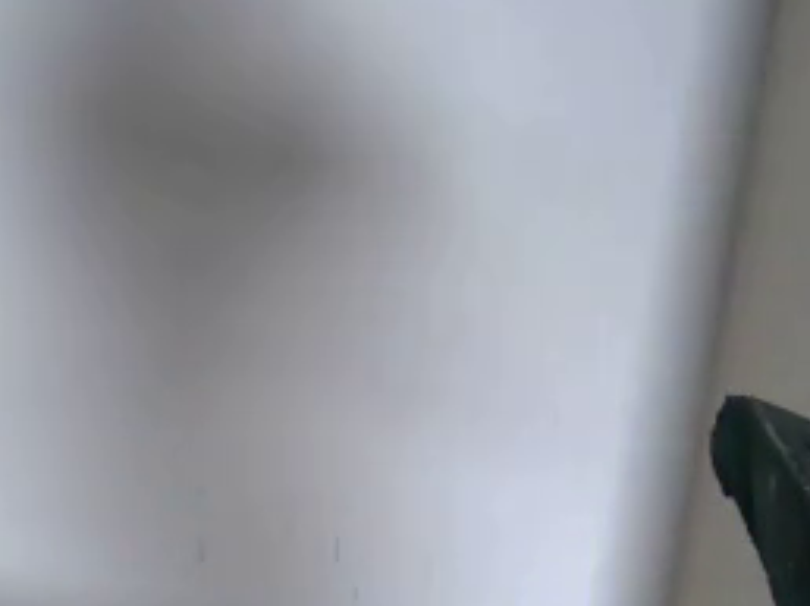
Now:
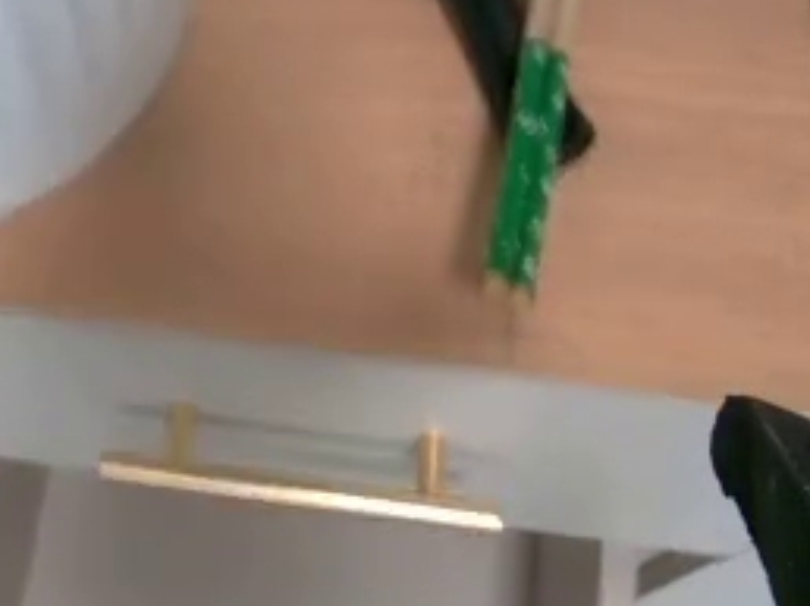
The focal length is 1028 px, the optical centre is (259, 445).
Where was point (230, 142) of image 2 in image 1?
out of view
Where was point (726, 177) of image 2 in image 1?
out of view
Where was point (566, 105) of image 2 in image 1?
out of view
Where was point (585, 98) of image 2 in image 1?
out of view
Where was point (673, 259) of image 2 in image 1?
out of view
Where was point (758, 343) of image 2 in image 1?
out of view
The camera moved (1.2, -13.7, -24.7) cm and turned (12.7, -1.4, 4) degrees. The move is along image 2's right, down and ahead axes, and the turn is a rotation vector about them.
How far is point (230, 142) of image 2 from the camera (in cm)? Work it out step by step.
Match in image 1: out of view, so can't triangulate
Estimated depth ≈ 30.2 cm
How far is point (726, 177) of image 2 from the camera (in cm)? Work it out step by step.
Match in image 1: out of view, so can't triangulate
Estimated depth ≈ 30.6 cm
